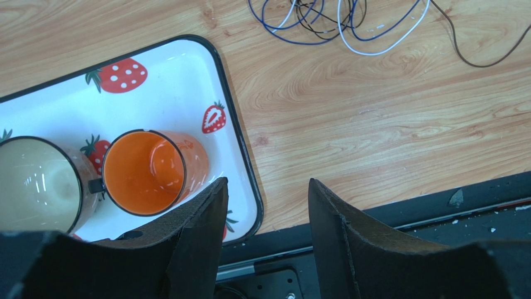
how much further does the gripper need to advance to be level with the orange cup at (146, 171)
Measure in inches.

Close to 4.4 inches.

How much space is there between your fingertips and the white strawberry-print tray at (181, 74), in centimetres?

Around 25.1 centimetres, I'd say.

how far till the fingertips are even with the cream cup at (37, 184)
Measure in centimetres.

Around 10.4 centimetres forward.

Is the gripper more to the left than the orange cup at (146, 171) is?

no

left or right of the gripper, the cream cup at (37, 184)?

That's left.

